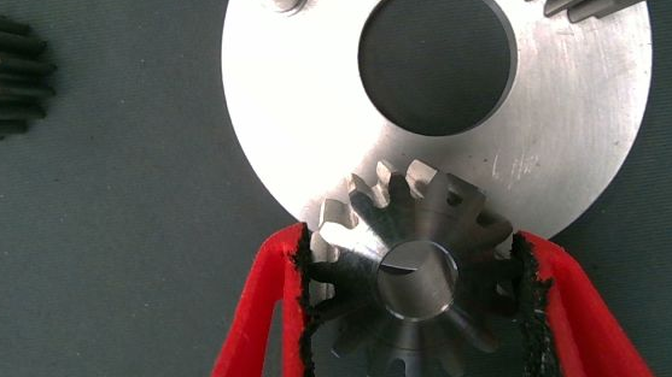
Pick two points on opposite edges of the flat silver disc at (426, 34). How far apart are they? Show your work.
Physical span ≈ 13.4 cm
Endpoints: (225, 24), (651, 46)
Apparent span = √((651 − 225)² + (46 − 24)²) = 427 px
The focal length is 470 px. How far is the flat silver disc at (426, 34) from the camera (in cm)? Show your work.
Distance from the camera = focal length × physical span / apparent span = 470 × 13.4 / 427 = 14.7 cm
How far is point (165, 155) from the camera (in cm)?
15.3
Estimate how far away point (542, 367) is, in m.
0.074
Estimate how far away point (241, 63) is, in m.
0.146
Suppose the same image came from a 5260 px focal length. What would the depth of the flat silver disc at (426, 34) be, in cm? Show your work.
Distance from the camera = focal length × physical span / apparent span = 5260 × 13.4 / 427 = 165.1 cm
